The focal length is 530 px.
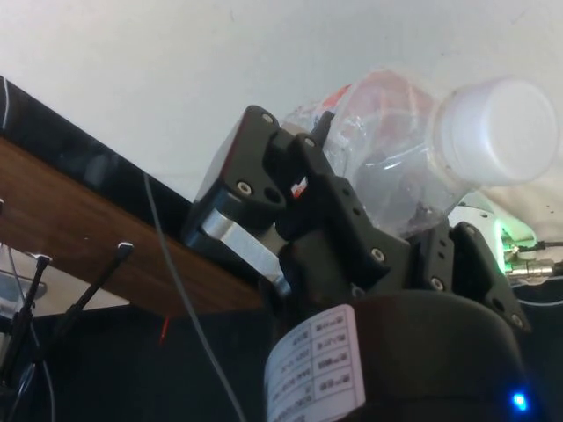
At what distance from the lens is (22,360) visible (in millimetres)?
1091

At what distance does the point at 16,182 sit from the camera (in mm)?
938

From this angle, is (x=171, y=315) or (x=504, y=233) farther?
(x=171, y=315)

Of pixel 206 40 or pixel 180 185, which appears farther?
pixel 180 185

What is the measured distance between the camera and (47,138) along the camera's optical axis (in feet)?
2.662

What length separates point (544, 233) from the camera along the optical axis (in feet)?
2.556

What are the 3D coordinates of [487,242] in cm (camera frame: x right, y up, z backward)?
(28.1, -3.0, -73.5)

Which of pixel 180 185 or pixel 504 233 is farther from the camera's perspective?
pixel 180 185

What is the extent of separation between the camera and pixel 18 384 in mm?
954

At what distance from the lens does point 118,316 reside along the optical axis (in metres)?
1.574

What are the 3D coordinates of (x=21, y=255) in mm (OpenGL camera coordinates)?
(-604, -81, -1249)

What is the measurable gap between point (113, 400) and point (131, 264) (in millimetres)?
497

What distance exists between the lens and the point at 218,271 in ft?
3.804

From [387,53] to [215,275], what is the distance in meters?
0.756

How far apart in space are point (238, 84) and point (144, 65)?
0.105 metres

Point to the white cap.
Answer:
[499, 129]

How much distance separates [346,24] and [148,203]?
55.1 centimetres

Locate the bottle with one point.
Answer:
(400,167)

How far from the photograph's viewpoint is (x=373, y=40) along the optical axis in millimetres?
522
